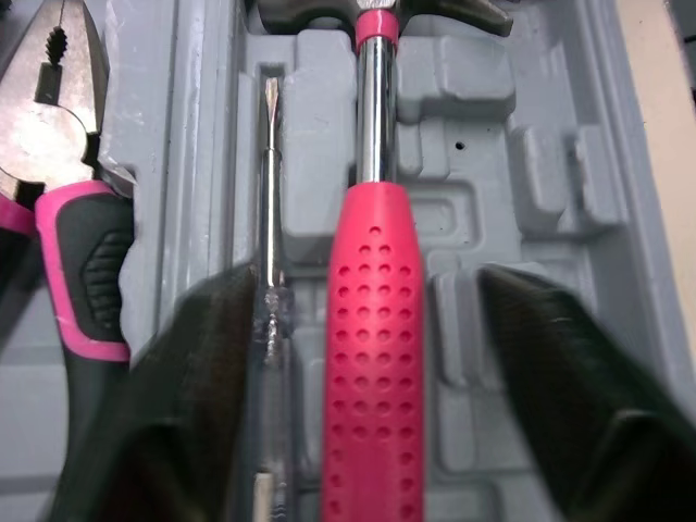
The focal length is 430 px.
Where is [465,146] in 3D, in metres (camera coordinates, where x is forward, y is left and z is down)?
(0.127, -0.035, -0.034)

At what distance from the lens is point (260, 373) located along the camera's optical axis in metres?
0.103

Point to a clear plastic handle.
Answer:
(273, 419)

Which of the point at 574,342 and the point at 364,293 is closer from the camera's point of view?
the point at 574,342

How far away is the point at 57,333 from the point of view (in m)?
0.111

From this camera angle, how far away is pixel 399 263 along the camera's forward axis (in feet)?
0.304

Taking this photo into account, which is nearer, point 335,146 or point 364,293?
point 364,293

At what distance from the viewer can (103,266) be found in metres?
0.103

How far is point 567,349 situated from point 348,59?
0.096 m

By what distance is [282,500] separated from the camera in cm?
9.8

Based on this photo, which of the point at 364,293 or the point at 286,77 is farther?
the point at 286,77

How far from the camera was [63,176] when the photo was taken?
10.8 cm

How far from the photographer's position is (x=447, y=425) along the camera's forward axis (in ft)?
0.355

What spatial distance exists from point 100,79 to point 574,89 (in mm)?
141

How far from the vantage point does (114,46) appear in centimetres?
11.9

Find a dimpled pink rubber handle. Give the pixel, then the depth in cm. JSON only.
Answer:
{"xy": [375, 326], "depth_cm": 8.9}

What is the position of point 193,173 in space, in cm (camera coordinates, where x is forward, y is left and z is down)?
(11.2, 4.1, -2.3)

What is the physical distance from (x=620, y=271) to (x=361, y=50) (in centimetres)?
9.4

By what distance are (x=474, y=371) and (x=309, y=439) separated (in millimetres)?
44
